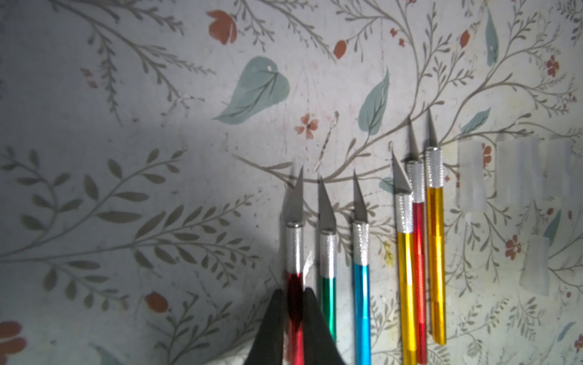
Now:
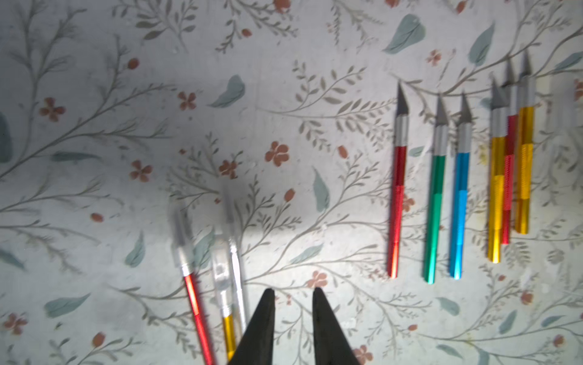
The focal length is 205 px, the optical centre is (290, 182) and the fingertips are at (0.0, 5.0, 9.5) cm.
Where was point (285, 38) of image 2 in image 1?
out of view
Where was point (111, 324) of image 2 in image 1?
out of view
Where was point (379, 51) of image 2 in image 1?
[209, 120]
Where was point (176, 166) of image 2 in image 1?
out of view
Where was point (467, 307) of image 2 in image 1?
out of view
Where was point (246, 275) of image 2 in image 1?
out of view
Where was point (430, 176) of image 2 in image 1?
[319, 301]
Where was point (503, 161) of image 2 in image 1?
[412, 261]
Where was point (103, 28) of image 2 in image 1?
out of view
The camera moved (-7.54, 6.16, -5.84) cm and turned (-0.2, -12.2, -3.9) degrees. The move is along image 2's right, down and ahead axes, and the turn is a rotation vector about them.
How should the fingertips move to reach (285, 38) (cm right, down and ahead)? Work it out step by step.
In image 1: out of view, so can't triangulate
Depth ≈ 13.7 cm
Right of the camera ≈ -0.3 cm
Down from the camera ≈ -9.0 cm
Offset = (right, down, depth) − fingertips = (-0.3, -9.0, 13.7) − (0.0, 5.0, 9.5) = (-0.3, -14.0, 4.2) cm
Between the fingers? no
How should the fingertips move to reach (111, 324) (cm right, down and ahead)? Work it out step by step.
In image 1: out of view, so can't triangulate
Depth ≈ 14.6 cm
Right of the camera ≈ -12.9 cm
Down from the camera ≈ 9.5 cm
Offset = (right, down, depth) − fingertips = (-12.9, 9.5, 14.6) − (0.0, 5.0, 9.5) = (-12.9, 4.5, 5.1) cm
Between the fingers? no
